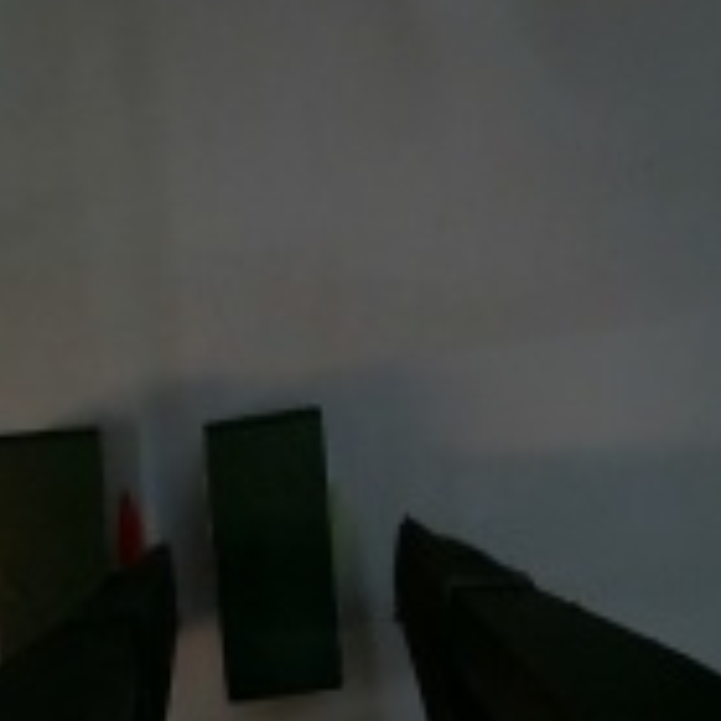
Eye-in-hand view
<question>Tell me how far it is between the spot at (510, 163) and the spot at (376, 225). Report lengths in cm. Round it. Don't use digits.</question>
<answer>three centimetres</answer>
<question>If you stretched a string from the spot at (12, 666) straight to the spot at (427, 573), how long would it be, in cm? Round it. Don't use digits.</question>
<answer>six centimetres</answer>
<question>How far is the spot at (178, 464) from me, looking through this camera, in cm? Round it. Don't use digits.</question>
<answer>sixteen centimetres</answer>
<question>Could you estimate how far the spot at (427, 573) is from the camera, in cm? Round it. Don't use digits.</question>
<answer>thirteen centimetres</answer>
